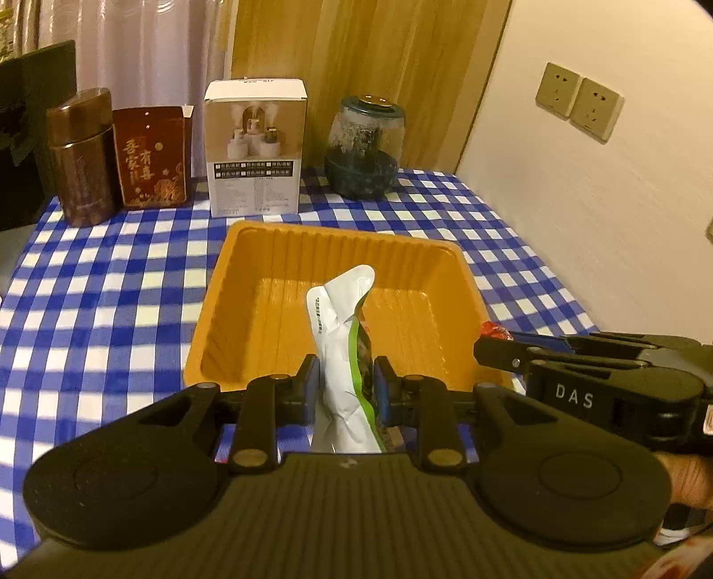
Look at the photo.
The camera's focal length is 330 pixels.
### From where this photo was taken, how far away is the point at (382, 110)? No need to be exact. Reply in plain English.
About 46cm from the camera.

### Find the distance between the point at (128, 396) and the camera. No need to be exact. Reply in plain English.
Approximately 25cm.

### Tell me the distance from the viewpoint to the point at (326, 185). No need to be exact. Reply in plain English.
Its depth is about 58cm.

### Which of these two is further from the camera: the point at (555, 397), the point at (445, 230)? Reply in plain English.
The point at (445, 230) is the farther one.

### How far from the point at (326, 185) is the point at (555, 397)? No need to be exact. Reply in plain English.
That's roughly 53cm.

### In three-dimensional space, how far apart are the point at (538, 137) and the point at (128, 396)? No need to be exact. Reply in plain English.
I'd say 72cm.

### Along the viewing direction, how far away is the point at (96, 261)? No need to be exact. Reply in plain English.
It's about 35cm away.

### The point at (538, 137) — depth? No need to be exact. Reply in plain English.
I'd say 50cm.

